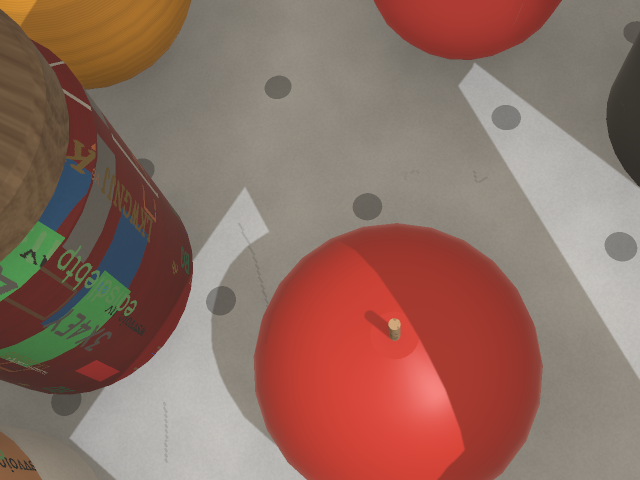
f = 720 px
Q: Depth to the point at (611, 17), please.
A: approx. 262 mm
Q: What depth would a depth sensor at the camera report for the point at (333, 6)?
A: approx. 276 mm
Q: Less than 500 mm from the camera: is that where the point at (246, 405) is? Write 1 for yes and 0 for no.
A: 1
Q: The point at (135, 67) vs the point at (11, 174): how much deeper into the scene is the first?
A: approx. 107 mm
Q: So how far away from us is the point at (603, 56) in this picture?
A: approx. 256 mm
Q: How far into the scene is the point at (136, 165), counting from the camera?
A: approx. 195 mm
